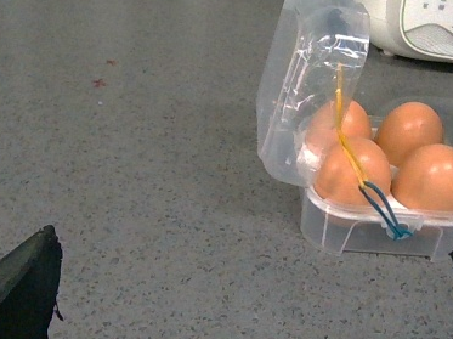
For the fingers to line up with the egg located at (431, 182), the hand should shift 10 cm to the right.
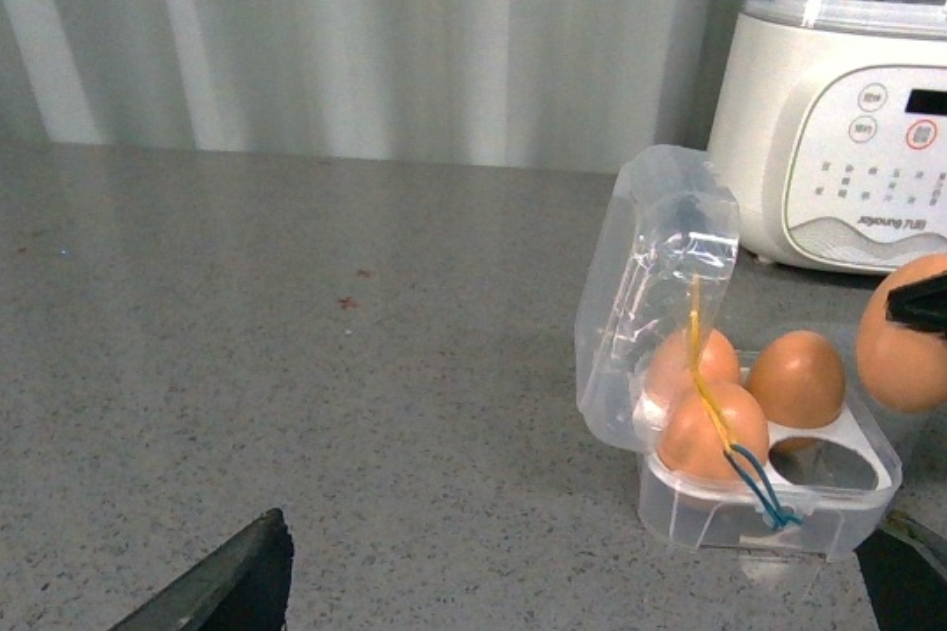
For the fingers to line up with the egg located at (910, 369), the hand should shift 13 cm to the right.
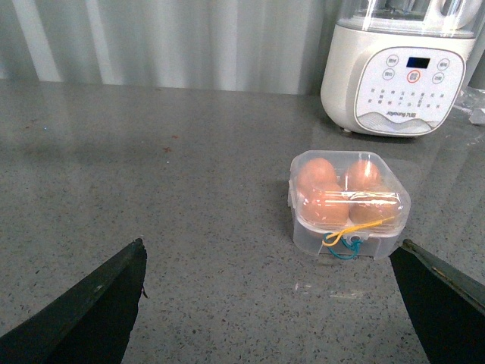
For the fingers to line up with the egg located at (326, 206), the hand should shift 6 cm to the right.
